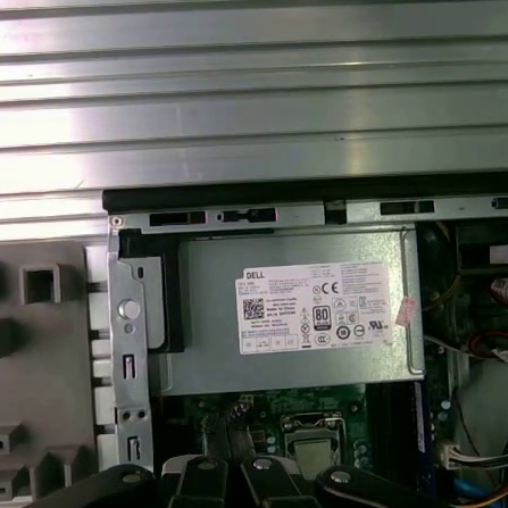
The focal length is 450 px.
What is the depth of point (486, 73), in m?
0.393
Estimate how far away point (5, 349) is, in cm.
35.9
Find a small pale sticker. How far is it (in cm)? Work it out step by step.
Pixel: (316, 306)
Opposite edges: (238, 312), (389, 301)
Apparent span = sqrt((389 - 238)^2 + (312 - 301)^2) = 151 px
True span: about 7.6 cm
Distance from the camera = focal length * true span / apparent span = 450 * 7.6 / 151 = 22.6 cm
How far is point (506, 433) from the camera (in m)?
0.377
